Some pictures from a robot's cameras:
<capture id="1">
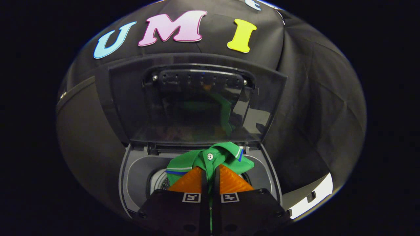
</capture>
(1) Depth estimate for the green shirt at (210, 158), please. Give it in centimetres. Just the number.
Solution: 13.8
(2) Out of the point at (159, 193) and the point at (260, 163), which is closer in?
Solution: point at (159, 193)
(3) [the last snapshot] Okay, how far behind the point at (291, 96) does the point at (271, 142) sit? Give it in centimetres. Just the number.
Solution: 18.4
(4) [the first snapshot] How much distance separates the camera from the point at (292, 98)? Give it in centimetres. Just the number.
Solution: 52.1
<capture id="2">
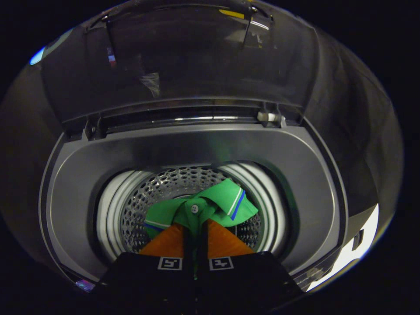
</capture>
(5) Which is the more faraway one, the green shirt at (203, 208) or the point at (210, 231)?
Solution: green shirt at (203, 208)
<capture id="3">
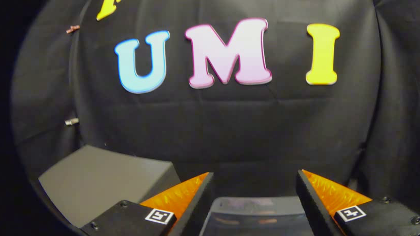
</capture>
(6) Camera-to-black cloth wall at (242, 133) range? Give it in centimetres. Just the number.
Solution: 73.5
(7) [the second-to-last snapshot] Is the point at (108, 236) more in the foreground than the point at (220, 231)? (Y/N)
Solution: N
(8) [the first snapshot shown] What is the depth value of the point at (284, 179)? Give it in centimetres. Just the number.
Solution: 53.5
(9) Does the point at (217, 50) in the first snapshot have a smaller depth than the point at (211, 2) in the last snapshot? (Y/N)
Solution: Y
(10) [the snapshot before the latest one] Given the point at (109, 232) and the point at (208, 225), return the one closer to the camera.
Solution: point at (208, 225)
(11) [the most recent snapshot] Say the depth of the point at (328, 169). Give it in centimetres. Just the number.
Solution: 68.7
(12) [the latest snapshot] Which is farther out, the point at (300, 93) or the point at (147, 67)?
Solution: point at (147, 67)
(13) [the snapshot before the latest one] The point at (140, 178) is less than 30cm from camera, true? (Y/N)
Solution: Y
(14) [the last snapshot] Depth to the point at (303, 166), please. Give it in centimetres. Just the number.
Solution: 71.6
